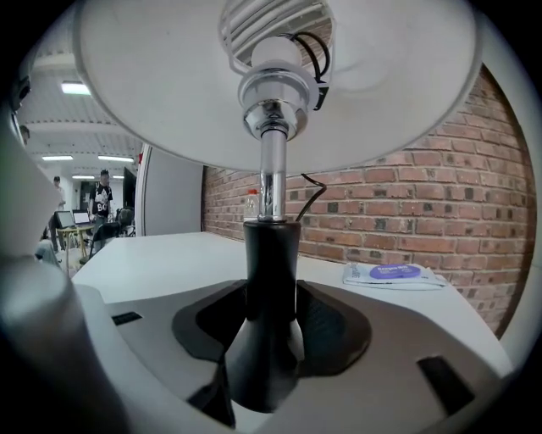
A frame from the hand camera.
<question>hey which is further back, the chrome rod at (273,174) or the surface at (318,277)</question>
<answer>The surface at (318,277)</answer>
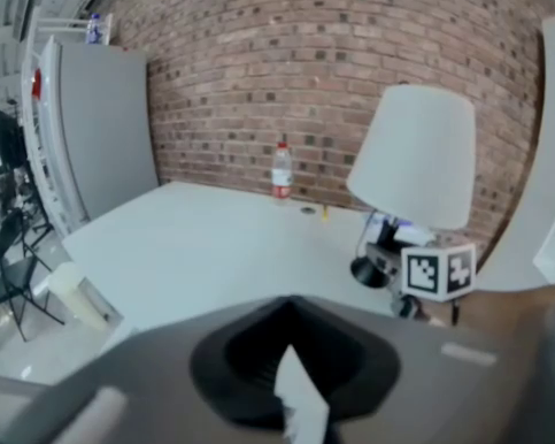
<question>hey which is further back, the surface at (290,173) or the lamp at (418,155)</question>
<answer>The surface at (290,173)</answer>
